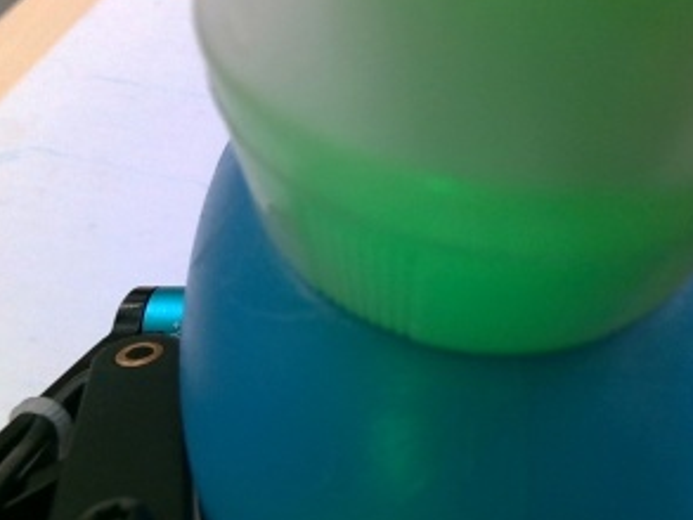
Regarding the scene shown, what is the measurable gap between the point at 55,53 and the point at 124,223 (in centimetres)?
17.9

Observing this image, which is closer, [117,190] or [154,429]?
[154,429]

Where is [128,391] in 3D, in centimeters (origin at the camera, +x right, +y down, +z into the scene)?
(-3.0, 1.8, 7.3)

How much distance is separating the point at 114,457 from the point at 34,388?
0.753ft

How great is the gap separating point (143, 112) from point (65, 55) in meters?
0.094

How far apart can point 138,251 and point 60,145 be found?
107 mm

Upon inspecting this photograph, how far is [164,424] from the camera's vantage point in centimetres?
6.8

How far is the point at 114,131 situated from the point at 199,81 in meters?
0.067

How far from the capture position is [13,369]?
0.258 metres

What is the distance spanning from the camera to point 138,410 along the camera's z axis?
0.229ft

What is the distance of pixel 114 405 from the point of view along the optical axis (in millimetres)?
70

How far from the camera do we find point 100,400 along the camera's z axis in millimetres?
71

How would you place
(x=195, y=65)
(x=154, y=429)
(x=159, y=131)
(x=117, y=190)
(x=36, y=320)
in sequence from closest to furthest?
(x=154, y=429)
(x=36, y=320)
(x=117, y=190)
(x=159, y=131)
(x=195, y=65)

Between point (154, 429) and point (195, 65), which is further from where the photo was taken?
point (195, 65)

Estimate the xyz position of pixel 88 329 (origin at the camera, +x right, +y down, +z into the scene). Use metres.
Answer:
(-0.132, 0.036, 0.268)

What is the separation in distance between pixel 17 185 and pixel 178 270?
126mm

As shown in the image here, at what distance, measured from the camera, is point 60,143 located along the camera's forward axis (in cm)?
33.6

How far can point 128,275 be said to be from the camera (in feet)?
0.929

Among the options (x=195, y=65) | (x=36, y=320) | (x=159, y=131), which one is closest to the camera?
(x=36, y=320)

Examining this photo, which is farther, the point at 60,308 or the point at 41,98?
the point at 41,98

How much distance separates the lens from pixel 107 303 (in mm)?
275

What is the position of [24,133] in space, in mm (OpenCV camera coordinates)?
(-211, -83, 343)

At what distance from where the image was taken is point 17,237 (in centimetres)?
29.9
